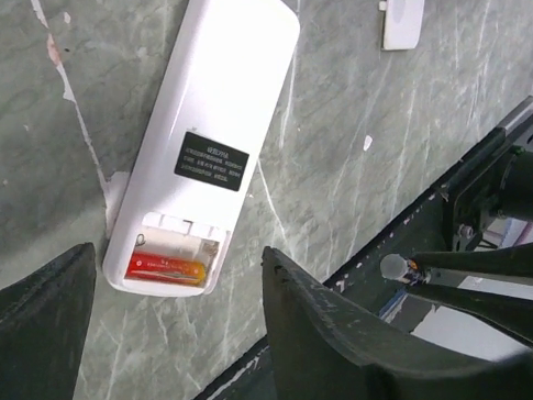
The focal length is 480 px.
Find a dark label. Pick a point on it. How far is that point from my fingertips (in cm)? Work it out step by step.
Where the fingertips would meet: at (177, 255), depth ≈ 14.9 cm
Dark label: at (212, 163), depth ≈ 19.3 cm
Ahead = object depth - fingertip depth = 19.3 - 14.9 = 4.4 cm
Right of the fingertips ≈ 1.3 cm
Down from the fingertips ≈ -3.2 cm
Total distance = √(ahead² + right² + down²) = √(4.4² + 1.3² + (-3.2)²) = 5.6 cm
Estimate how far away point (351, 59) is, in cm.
26.3
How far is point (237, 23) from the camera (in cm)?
18.3
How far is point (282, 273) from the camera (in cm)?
11.6
